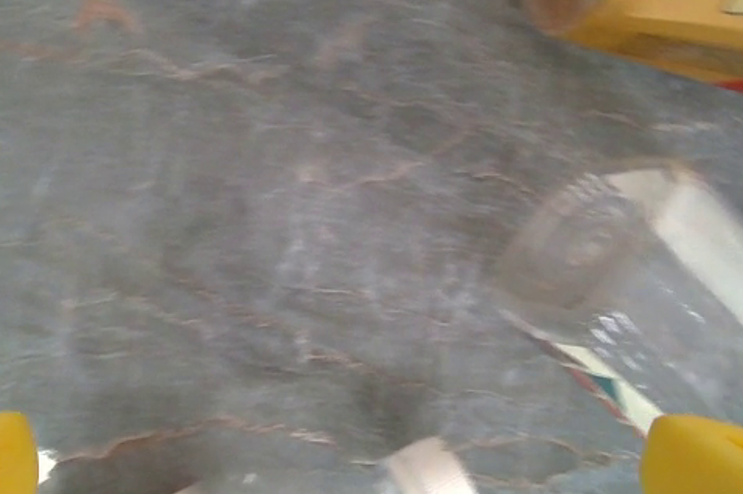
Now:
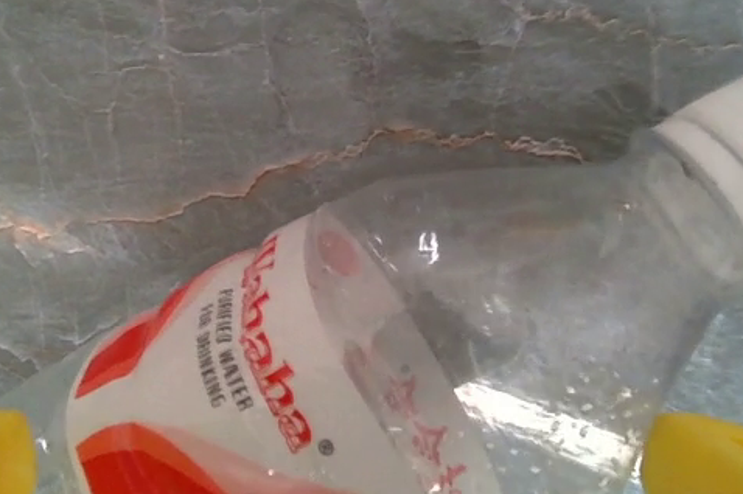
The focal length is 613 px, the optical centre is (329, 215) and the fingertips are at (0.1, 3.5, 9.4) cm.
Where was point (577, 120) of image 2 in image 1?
[334, 421]
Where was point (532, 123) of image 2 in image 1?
[306, 421]
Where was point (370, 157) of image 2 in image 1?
[201, 436]
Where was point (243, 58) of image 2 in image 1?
[121, 361]
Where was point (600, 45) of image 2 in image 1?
[349, 377]
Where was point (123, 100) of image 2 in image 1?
[22, 381]
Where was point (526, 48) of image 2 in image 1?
[306, 375]
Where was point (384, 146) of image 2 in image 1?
[211, 429]
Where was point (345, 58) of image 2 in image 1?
[190, 370]
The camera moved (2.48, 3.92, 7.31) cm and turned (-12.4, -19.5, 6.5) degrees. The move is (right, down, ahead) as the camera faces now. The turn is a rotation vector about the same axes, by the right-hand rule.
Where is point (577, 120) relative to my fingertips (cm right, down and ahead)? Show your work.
Match in image 1: (334, 421)
Lens distortion: small
With the camera's turn undone = (334, 421) rotated by (12.4, 19.5, -6.5) degrees = (563, 275)
Parallax in y = 275 - 120 = 155 px
Pixels from centre = 275 - 215 = 60 px
Depth = (focal length * move down - pixels from centre * move ahead) / parallax = (613 * 3.92 - 60 * 7.31) / 155 = (2402.96 - 438.6) / 155 = 1964.36 / 155 = 12.7 cm
Right of the camera = (x - centre x) * depth / focal length = (577 - 329) * 12.7 / 613 = 5.1 cm
Down from the camera = (y - centre y) * depth / focal length = (120 - 215) * 12.7 / 613 = -2.0 cm
From the fingertips = (right, down, depth) - fingertips = (5.1, -2.0, 12.7) - (0.1, 3.5, 9.4) = (5.0, -5.5, 3.3) cm
If I closed now, would that point be between the fingertips? no
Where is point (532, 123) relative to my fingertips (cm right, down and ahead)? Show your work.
Match in image 1: (306, 421)
Lens distortion: small
With the camera's turn undone = (306, 421) rotated by (12.4, 19.5, -6.5) degrees = (533, 276)
Parallax in y = 276 - 123 = 153 px
Pixels from centre = 276 - 215 = 61 px
Depth = (focal length * move down - pixels from centre * move ahead) / parallax = (613 * 3.92 - 61 * 7.31) / 153 = (2402.96 - 445.91) / 153 = 1957.05 / 153 = 12.8 cm
Right of the camera = (x - centre x) * depth / focal length = (532 - 329) * 12.8 / 613 = 4.2 cm
Down from the camera = (y - centre y) * depth / focal length = (123 - 215) * 12.8 / 613 = -1.9 cm
From the fingertips = (right, down, depth) - fingertips = (4.2, -1.9, 12.8) - (0.1, 3.5, 9.4) = (4.1, -5.4, 3.4) cm
If I closed now, would that point be between the fingertips? no
